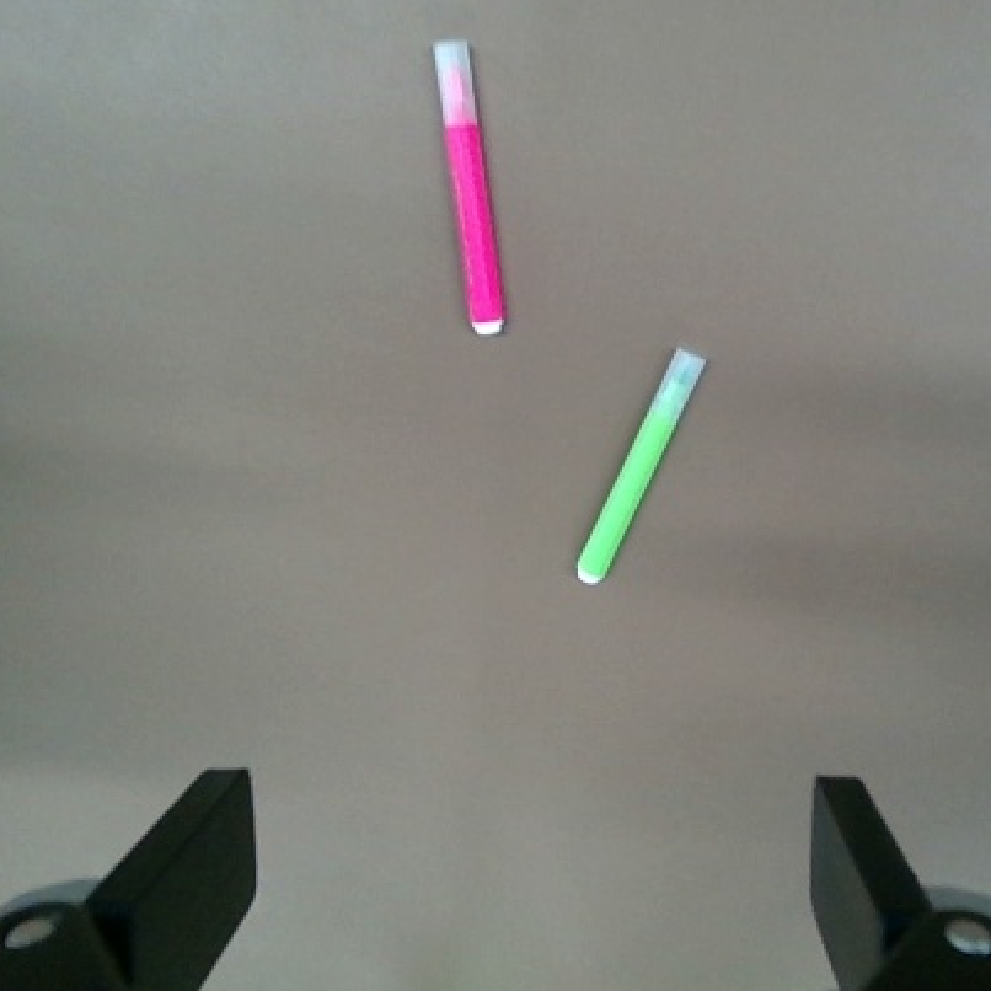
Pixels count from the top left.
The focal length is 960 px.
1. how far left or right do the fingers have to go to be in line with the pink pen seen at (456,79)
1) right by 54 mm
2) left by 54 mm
2
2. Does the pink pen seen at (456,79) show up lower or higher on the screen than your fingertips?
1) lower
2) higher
2
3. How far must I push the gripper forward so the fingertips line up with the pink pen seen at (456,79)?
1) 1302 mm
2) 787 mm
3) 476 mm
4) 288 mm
4
